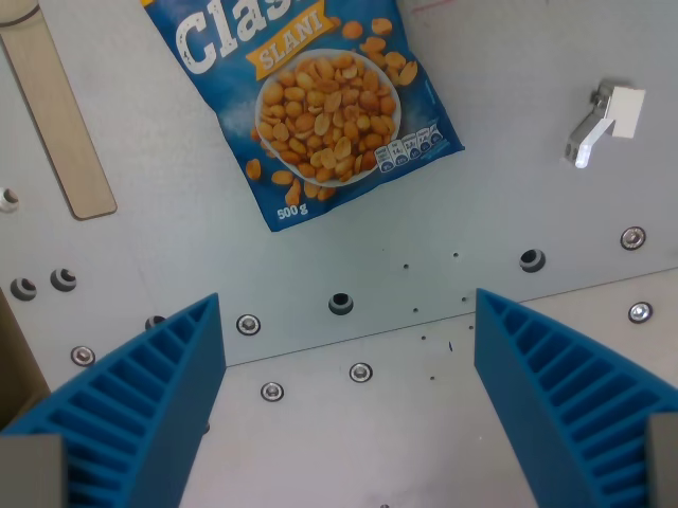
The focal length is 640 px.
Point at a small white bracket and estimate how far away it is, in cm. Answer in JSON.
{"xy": [604, 122], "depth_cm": 33.1}
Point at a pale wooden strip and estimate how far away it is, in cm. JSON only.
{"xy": [58, 118], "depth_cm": 33.4}
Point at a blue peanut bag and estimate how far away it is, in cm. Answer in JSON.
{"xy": [307, 105], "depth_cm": 32.3}
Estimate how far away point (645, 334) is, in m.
0.40
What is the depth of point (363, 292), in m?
0.38
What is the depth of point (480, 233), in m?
0.37
